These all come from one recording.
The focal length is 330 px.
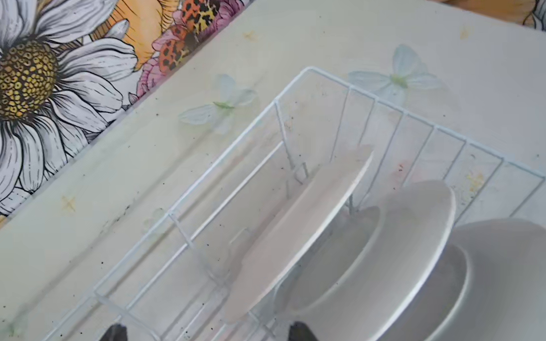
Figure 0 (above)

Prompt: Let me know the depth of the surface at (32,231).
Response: 399 millimetres

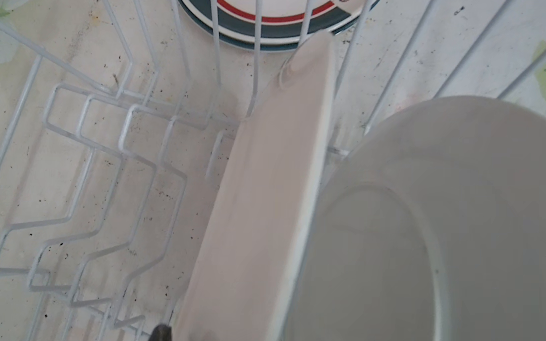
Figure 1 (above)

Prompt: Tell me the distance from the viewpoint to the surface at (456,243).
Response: 113 millimetres

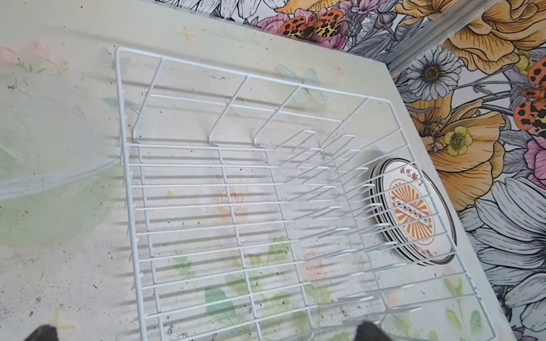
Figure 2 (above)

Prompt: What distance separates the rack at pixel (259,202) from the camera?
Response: 454 millimetres

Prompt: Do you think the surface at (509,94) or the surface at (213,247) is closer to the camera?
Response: the surface at (213,247)

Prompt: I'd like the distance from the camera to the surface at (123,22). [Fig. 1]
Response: 264 millimetres

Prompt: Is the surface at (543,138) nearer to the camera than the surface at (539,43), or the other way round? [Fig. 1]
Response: the surface at (543,138)

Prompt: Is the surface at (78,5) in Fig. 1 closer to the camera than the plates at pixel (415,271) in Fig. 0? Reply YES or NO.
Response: NO

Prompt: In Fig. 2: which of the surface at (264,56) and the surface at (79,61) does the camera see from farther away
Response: the surface at (264,56)

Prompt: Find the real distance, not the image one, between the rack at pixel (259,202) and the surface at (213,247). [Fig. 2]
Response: 85 millimetres

